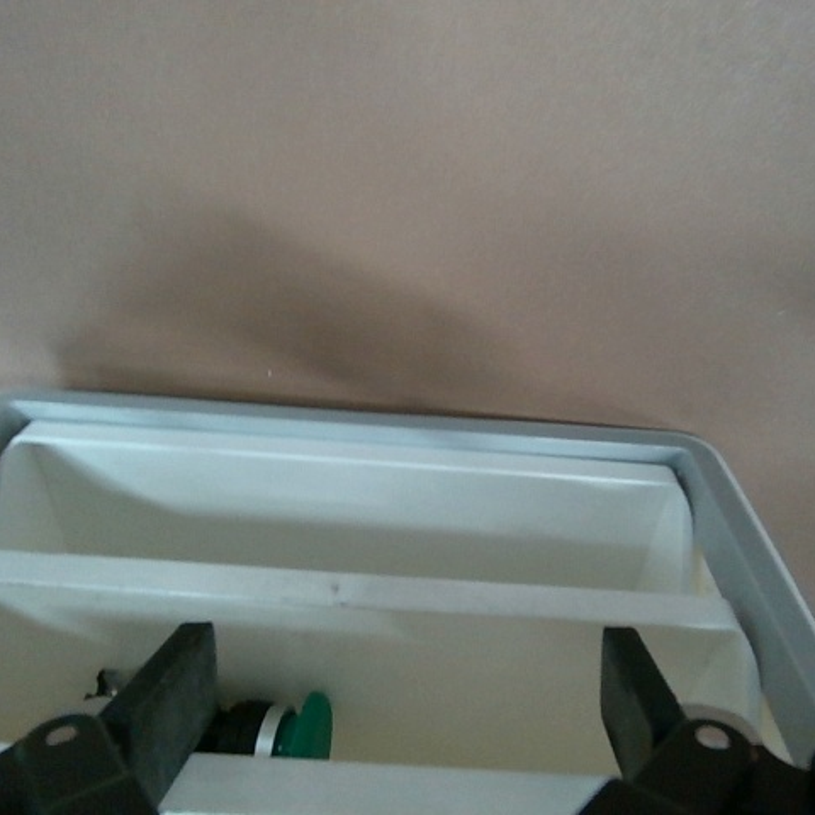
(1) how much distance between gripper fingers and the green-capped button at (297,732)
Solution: roughly 67 mm
